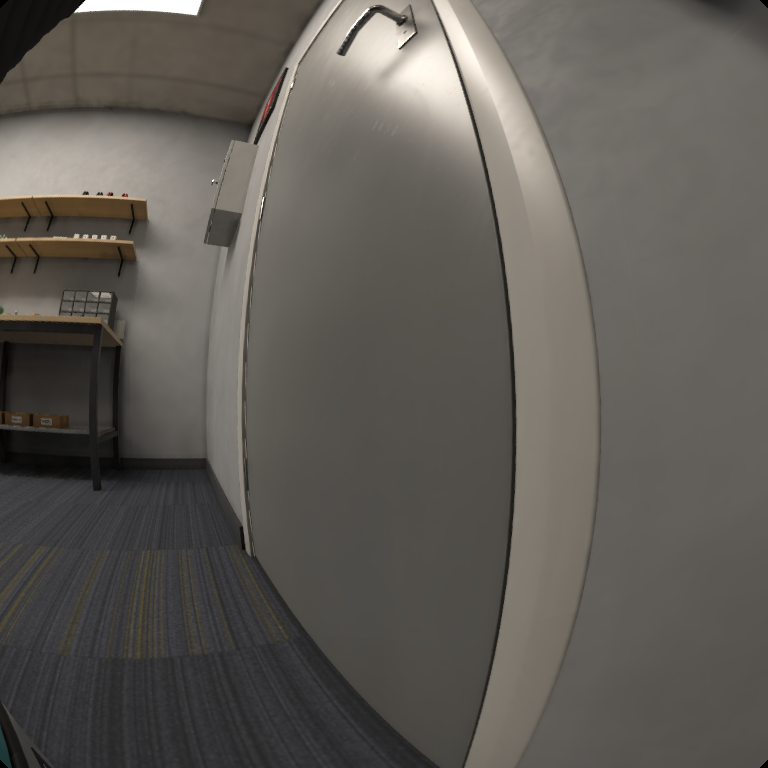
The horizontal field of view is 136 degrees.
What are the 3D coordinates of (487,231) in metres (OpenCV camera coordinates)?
(0.071, -0.104, 0.197)

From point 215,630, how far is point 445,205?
29.09 inches

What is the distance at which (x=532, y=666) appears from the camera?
125 mm

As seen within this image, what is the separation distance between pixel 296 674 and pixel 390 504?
387 mm

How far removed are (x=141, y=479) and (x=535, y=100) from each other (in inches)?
84.83

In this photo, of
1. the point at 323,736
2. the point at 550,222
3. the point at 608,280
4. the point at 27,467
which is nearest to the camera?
the point at 608,280

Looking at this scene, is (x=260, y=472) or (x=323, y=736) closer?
(x=323, y=736)

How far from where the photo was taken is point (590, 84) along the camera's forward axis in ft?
0.334

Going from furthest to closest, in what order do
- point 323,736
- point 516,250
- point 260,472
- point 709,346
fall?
point 260,472 > point 323,736 > point 516,250 > point 709,346

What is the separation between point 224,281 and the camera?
1480mm

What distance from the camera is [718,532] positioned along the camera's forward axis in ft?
0.225

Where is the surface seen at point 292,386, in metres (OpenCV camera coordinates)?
(-0.144, 0.004, 0.497)

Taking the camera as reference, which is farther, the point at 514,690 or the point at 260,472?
the point at 260,472

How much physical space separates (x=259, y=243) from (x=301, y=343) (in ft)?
1.851

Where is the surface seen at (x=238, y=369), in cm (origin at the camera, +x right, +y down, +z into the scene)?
(-41.5, -4.1, 85.9)

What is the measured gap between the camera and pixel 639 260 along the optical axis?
10.5 centimetres

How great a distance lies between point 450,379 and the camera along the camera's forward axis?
0.224 metres

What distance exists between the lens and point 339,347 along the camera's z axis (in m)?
0.366

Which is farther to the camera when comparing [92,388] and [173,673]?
[92,388]

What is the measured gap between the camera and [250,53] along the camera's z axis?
1401mm

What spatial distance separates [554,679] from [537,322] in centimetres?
20.7

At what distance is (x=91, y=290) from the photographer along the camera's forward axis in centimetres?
141.5

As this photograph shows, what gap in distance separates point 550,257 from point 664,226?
6.4 centimetres
